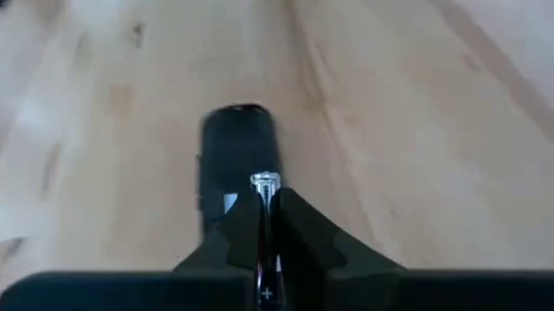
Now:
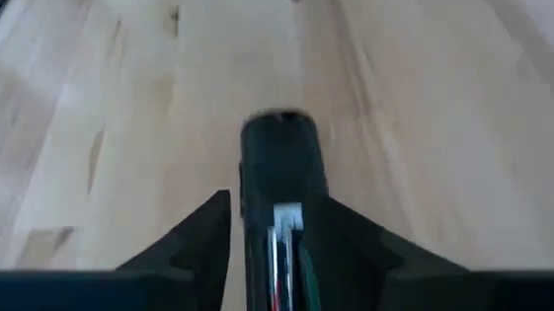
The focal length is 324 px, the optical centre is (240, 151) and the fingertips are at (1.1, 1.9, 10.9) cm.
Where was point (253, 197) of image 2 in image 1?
[211, 189]
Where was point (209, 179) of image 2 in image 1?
[166, 178]
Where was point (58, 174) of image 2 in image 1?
[14, 186]
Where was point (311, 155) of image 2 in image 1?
[268, 145]
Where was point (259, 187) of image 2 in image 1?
[217, 178]
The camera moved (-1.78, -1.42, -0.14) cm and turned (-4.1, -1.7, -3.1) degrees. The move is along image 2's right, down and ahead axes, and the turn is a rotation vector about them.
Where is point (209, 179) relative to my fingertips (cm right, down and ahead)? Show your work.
In image 1: (166, 178)
Lens distortion: small
Corrected for the turn = (166, 178) rotated by (4.1, 1.7, 3.1) degrees = (176, 151)
Parallax in x = 176 - 209 = -33 px
Pixels from centre = 176 - 240 = -64 px
Depth = (focal length * move right - pixels from centre * move ahead) / parallax = (324 * (-1.78) - (-64) * (-0.14)) / (-33) = (-576.72 - 8.96) / (-33) = -585.68 / (-33) = 17.7 cm
Right of the camera = (x - centre x) * depth / focal length = (209 - 240) * 17.7 / 324 = -1.7 cm
Down from the camera = (y - centre y) * depth / focal length = (179 - 151) * 17.7 / 324 = 1.5 cm
From the fingertips = (right, down, depth) - fingertips = (-1.7, 1.5, 17.7) - (1.1, 1.9, 10.9) = (-2.8, -0.4, 6.8) cm
Would closing now pinch that exact spot? no
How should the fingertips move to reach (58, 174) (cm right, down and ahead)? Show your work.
In image 1: (14, 186)
Lens distortion: small
Corrected for the turn = (14, 186) rotated by (4.1, 1.7, 3.1) degrees = (28, 151)
Parallax in x = 28 - 58 = -30 px
Pixels from centre = 28 - 240 = -212 px
Depth = (focal length * move right - pixels from centre * move ahead) / parallax = (324 * (-1.78) - (-212) * (-0.14)) / (-30) = (-576.72 - 29.68) / (-30) = -606.4 / (-30) = 20.2 cm
Right of the camera ≈ -11.5 cm
Down from the camera ≈ 1.4 cm
From the fingertips = (right, down, depth) - fingertips = (-11.5, 1.4, 20.2) - (1.1, 1.9, 10.9) = (-12.6, -0.5, 9.3) cm
Would closing now pinch that exact spot? no
